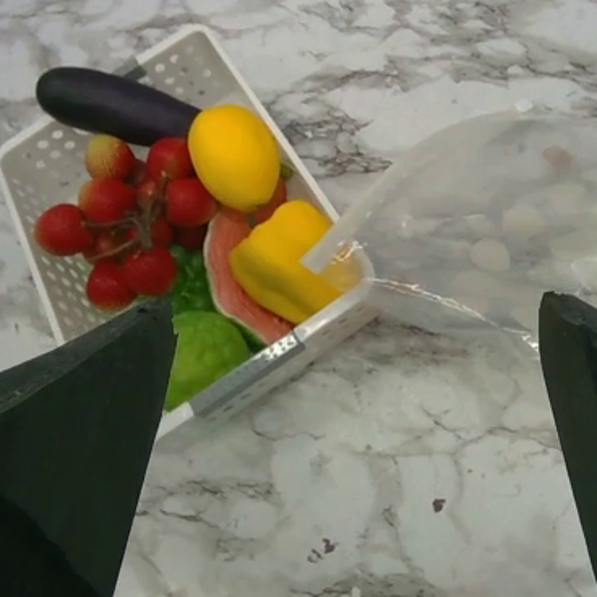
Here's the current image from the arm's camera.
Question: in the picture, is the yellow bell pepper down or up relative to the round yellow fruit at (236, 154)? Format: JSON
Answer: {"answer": "down"}

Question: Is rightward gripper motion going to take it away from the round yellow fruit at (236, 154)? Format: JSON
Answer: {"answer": true}

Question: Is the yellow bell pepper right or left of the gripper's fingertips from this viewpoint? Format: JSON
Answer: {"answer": "left"}

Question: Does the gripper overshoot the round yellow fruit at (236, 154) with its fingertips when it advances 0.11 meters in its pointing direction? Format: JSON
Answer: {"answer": false}

